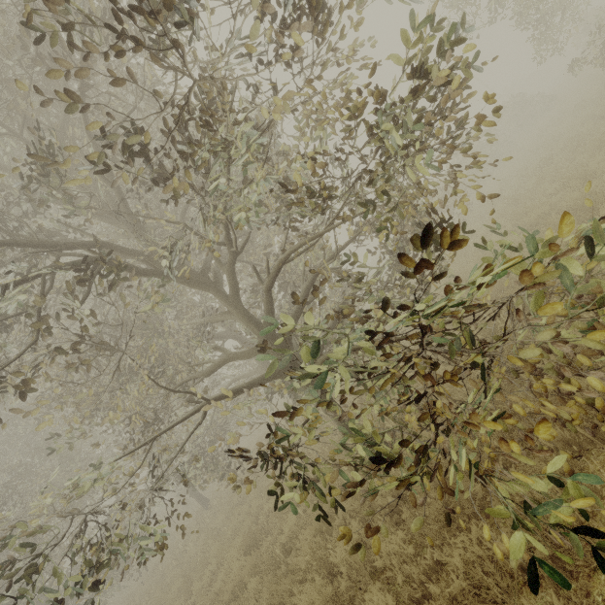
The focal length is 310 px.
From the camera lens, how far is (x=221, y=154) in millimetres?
3385

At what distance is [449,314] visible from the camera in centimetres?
185

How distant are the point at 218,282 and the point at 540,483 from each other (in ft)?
19.1

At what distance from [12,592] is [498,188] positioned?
964 inches

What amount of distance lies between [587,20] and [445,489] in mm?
31701

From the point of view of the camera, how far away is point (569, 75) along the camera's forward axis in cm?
2310

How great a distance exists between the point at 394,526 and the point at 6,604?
48.8ft

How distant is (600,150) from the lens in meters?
9.07

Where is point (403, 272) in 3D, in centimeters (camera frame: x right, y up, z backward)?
(61, 18, -189)

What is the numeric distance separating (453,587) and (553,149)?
15.0 metres

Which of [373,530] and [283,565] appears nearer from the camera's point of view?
[373,530]

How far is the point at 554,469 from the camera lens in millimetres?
1964

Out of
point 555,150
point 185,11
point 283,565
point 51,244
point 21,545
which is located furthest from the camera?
point 555,150

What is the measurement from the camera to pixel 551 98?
20.8 metres

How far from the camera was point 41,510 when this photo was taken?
4035 mm

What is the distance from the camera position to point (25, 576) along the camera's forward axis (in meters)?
3.26

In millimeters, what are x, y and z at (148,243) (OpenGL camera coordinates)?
(-3011, 1149, -6072)

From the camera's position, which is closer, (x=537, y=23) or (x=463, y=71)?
(x=463, y=71)

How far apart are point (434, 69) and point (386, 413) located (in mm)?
3195

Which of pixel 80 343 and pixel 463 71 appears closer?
pixel 463 71

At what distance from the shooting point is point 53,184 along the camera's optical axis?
4.53m

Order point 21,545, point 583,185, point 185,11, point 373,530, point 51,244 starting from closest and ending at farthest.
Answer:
point 185,11 < point 373,530 < point 21,545 < point 51,244 < point 583,185

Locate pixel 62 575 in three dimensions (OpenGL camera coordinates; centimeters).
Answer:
(-274, -311, -351)
